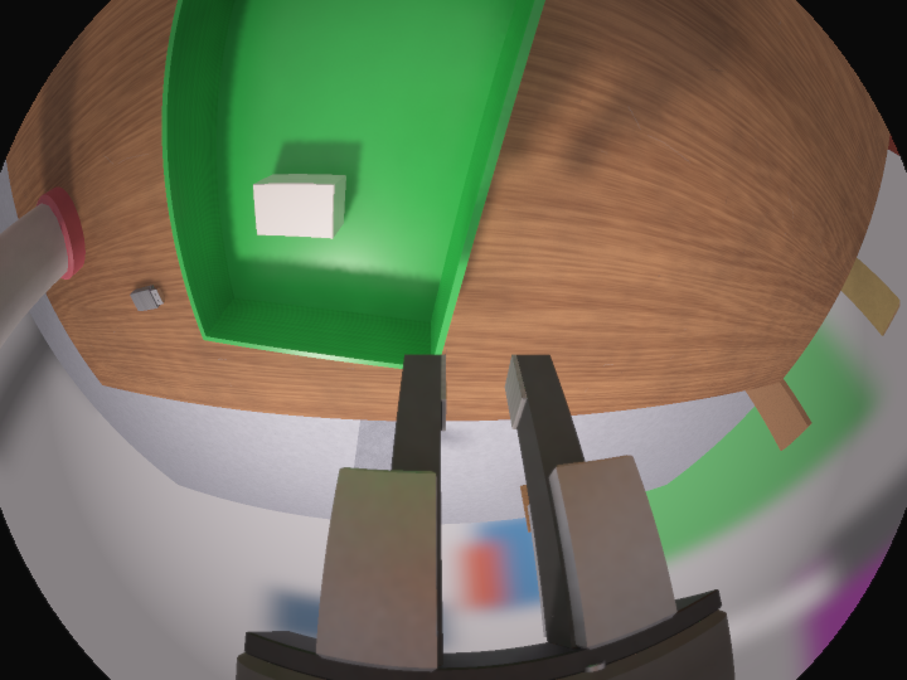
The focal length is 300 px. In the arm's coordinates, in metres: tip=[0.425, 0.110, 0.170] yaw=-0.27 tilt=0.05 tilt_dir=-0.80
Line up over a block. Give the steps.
Block: at (300, 204)
Spot straight below the gripper: (458, 261)
Gap right in the picture ≈ -0.076 m
Gap up in the picture ≈ 0.046 m
Picture right, in the arm's axes = (cos(yaw), sin(yaw)) = (cos(-0.27), sin(-0.27)) = (0.964, -0.267)
Picture up, in the arm's axes = (-sin(yaw), cos(yaw)) = (0.267, 0.964)
Move = gap right × picture right + gap up × picture up = -0.076 × (0.964, -0.267) + 0.046 × (0.267, 0.964) = (-0.061, 0.065) m
Goal = tip + move = (0.425, 0.110) + (-0.061, 0.065) = (0.364, 0.175) m
Distance to move = √((-0.061)² + 0.065²) = 0.089 m
Already lined up (within 0.02 m)? 0.089 ≥ 0.02, so no
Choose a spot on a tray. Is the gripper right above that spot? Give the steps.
Tray: at (353, 121)
Spot straight below the gripper: (458, 261)
Gap right in the picture ≈ -0.052 m
Gap up in the picture ≈ 0.081 m
Picture right, in the arm's axes = (cos(yaw), sin(yaw)) = (cos(-0.27), sin(-0.27)) = (0.964, -0.267)
Picture up, in the arm's axes = (-sin(yaw), cos(yaw)) = (0.267, 0.964)
Move = gap right × picture right + gap up × picture up = -0.052 × (0.964, -0.267) + 0.081 × (0.267, 0.964) = (-0.029, 0.092) m
Goal = tip + move = (0.425, 0.110) + (-0.029, 0.092) = (0.396, 0.202) m
Distance to move = √((-0.029)² + 0.092²) = 0.096 m
Lined up (within 0.02 m)? 0.096 ≥ 0.02, so no
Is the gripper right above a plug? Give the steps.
Plug: at (148, 297)
Spot straight below the gripper: (458, 261)
Gap right in the picture ≈ -0.246 m
Gap up in the picture ≈ -0.002 m
Picture right, in the arm's axes = (cos(yaw), sin(yaw)) = (cos(-0.27), sin(-0.27)) = (0.964, -0.267)
Picture up, in the arm's axes = (-sin(yaw), cos(yaw)) = (0.267, 0.964)
Move = gap right × picture right + gap up × picture up = -0.246 × (0.964, -0.267) + (-0.002) × (0.267, 0.964) = (-0.238, 0.064) m
Goal = tip + move = (0.425, 0.110) + (-0.238, 0.064) = (0.187, 0.174) m
Distance to move = √((-0.238)² + 0.064²) = 0.246 m
Lined up (within 0.02 m)? 0.246 ≥ 0.02, so no
